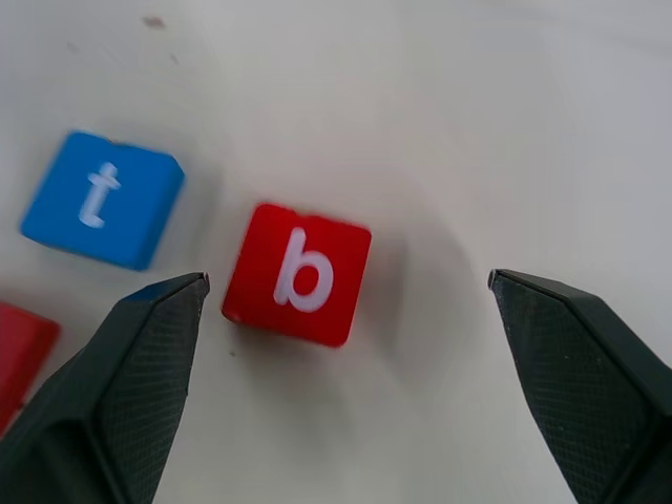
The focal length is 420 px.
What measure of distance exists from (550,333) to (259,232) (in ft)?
0.23

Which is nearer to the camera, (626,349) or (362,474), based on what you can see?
(626,349)

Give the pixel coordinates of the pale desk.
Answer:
(473,126)

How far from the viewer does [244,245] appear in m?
0.11

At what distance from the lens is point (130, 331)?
0.220ft

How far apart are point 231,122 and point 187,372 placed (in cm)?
8.1

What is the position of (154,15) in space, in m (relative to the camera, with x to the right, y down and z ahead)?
(-0.063, -0.085, 0.147)

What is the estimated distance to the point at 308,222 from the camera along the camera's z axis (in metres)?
0.11

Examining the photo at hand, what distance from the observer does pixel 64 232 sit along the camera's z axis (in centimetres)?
10.7

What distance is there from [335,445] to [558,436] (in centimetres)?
5.3

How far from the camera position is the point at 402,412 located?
108 mm

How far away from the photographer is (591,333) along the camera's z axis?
0.220 feet

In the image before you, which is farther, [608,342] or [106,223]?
[106,223]

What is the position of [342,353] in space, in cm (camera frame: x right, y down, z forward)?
(0.3, 2.8, 11.3)

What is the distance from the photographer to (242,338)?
11.3cm

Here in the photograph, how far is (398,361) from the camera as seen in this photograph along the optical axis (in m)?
0.11

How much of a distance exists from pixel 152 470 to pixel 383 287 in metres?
0.07
